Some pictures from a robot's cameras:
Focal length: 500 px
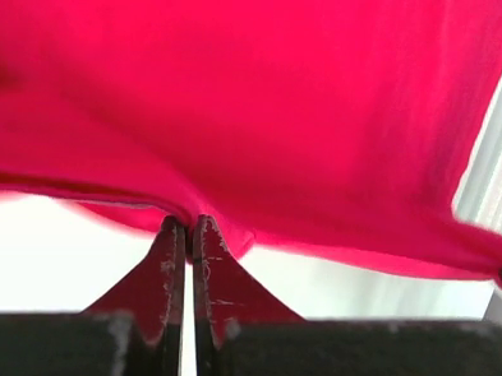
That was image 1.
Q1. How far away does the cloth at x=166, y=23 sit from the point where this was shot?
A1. Looks like 28.6cm.

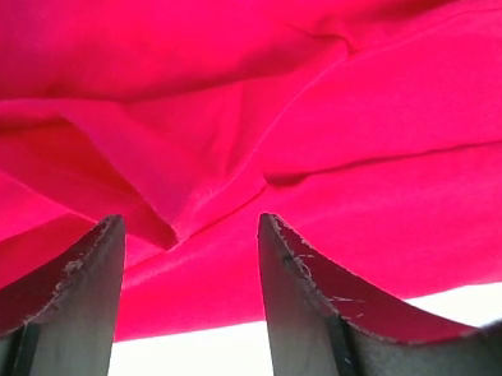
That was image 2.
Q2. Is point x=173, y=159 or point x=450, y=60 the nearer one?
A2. I'd say point x=173, y=159.

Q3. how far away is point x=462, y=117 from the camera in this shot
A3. About 27.1cm.

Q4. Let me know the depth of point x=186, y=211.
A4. Estimated at 16.4cm.

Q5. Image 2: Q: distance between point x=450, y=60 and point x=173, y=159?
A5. Around 15.8cm, point to point.

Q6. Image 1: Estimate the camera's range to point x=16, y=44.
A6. I'd estimate 23.0cm.

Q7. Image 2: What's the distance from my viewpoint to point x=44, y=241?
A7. 20.3cm from the camera.

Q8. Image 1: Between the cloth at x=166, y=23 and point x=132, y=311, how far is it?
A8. 24.0cm

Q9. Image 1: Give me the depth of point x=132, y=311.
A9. 7.9cm or so.

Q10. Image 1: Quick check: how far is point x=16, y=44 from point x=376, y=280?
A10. It's about 46.2cm.

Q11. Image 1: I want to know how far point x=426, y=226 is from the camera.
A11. The camera is 51.9cm from point x=426, y=226.

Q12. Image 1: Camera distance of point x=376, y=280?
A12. Roughly 57.7cm from the viewpoint.

